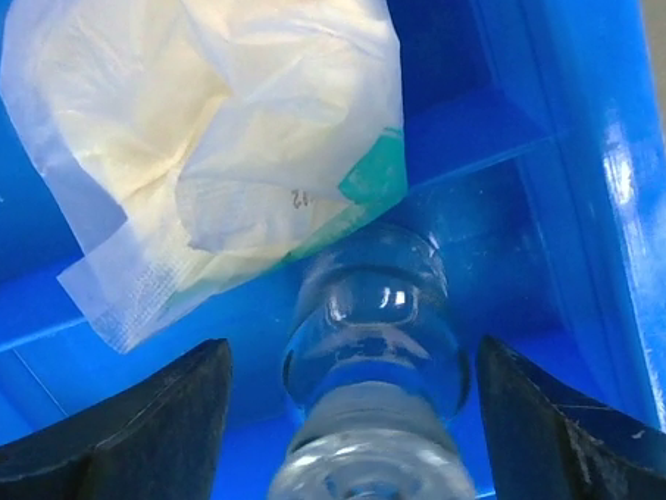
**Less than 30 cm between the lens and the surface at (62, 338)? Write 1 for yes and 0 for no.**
1

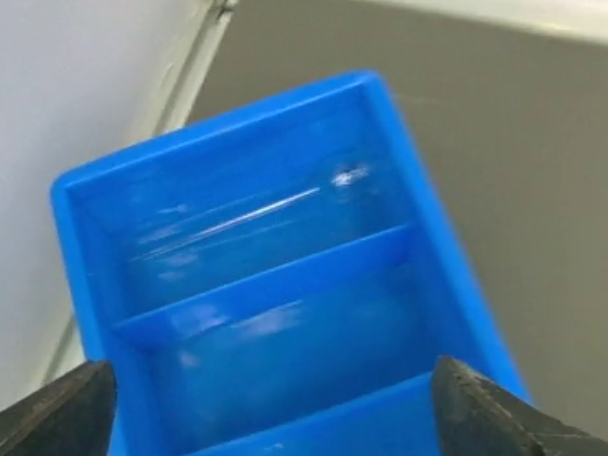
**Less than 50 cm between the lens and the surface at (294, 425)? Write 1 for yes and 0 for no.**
1

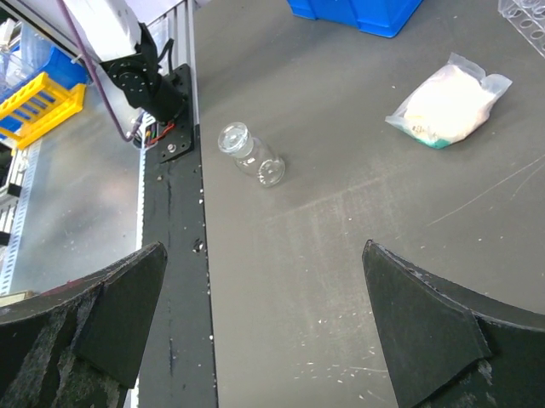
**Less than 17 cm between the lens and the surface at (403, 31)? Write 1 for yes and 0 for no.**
0

